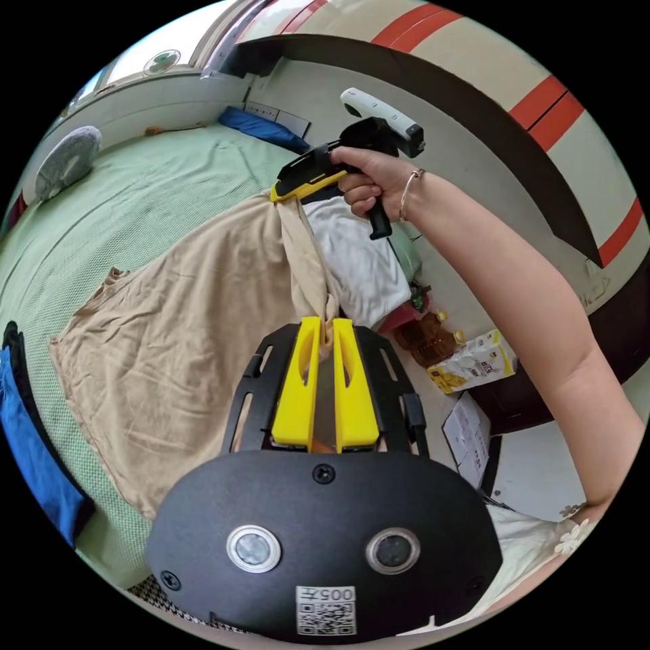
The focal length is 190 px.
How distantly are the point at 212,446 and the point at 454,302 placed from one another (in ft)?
4.21

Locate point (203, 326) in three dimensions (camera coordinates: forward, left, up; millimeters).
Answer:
(268, 203, 5)

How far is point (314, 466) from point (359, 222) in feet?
1.72

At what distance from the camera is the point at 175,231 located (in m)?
0.29

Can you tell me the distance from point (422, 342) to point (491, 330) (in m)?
0.48

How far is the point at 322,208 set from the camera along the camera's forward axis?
0.41 metres

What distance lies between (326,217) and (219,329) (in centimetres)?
34.0

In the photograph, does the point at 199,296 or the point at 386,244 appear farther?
the point at 386,244

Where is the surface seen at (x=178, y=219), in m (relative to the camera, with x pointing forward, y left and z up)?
(0.296, 0.331, 0.239)

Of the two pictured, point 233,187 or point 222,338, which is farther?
point 233,187

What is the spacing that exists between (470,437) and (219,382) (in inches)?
80.08

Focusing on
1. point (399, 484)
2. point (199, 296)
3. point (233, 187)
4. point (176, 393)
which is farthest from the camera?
point (233, 187)

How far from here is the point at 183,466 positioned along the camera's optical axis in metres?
0.18

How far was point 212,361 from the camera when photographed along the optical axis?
0.848 feet

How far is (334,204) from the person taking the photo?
42.3 centimetres

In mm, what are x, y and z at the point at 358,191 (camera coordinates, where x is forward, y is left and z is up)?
(209, -38, 179)

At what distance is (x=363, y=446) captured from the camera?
6.3 centimetres

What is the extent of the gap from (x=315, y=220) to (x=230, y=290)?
24.9 cm

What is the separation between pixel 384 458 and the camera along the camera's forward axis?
5.0cm

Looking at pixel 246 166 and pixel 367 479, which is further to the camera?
pixel 246 166

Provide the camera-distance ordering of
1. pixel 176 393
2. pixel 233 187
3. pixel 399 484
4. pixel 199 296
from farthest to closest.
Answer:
pixel 233 187, pixel 199 296, pixel 176 393, pixel 399 484

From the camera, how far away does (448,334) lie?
3.545 ft

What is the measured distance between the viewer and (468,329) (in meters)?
1.06
